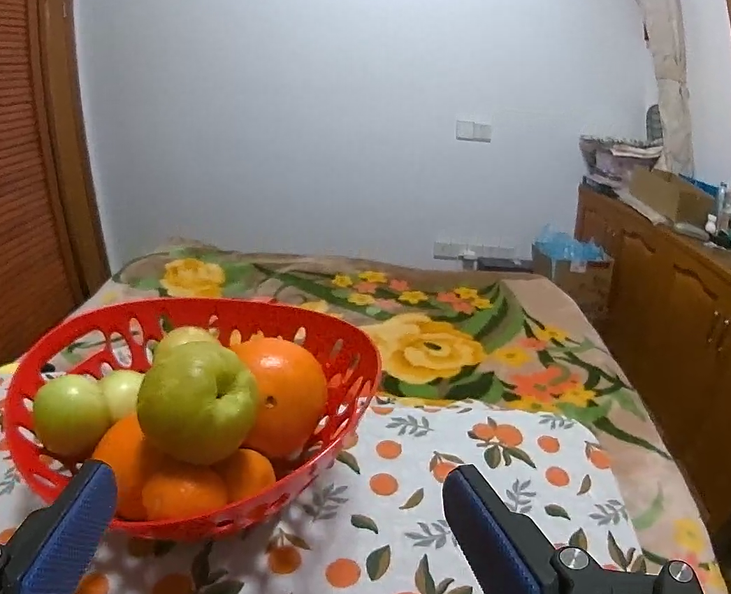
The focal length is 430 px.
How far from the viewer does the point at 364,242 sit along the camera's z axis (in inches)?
85.54

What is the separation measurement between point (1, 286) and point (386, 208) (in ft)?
5.545

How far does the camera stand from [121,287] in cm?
114.6

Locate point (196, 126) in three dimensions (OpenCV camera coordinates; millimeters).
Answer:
(-796, -872, 1901)

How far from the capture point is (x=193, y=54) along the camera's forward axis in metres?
1.739

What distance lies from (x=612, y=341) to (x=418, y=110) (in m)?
1.324

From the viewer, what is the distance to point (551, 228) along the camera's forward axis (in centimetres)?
209.3

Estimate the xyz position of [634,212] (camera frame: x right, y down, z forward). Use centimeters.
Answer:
(111.2, -36.7, 148.2)

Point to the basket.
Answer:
[333,441]

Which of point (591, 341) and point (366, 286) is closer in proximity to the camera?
point (591, 341)

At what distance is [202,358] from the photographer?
18.9cm

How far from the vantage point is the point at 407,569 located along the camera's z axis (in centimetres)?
22.0

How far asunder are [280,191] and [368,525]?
1.976 m

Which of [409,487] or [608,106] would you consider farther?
[608,106]

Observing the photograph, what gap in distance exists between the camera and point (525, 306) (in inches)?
46.83

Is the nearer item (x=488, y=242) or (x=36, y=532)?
(x=36, y=532)

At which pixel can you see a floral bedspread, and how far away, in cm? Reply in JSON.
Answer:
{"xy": [459, 329], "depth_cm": 106.8}

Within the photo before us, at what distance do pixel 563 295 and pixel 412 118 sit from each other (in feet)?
3.584

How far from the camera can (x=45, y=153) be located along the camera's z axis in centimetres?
95.0
